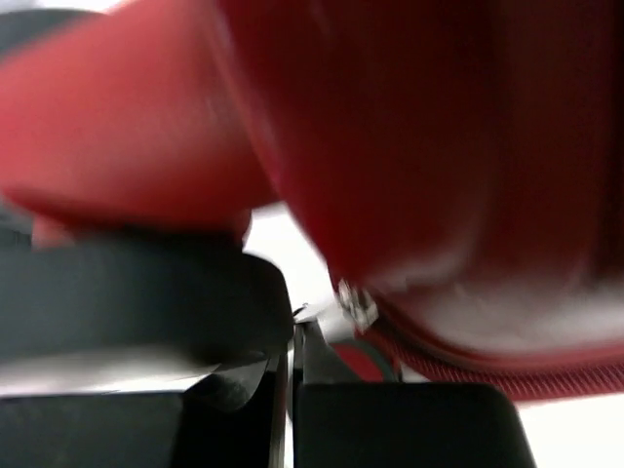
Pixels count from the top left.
**Give the depth of the surface at column 358, row 428 relative to the camera. In centimeters, please. Round it.**
3

**How far does the surface at column 86, row 415 lie from the point of view of this shot? In centimeters, please. Round it.**
3

**Distance of the surface at column 556, row 422 from the lens? In centimeters, please. Round it.**
19

**What's the z-distance of the surface at column 74, row 447 from the camera? In centimeters, please. Round it.**
3

**Which of the surface at column 507, row 432 and the surface at column 582, row 449 is the camera farther from?**
surface at column 582, row 449

**Estimate depth: the surface at column 565, row 415. In centimeters, please. Round it.**
19

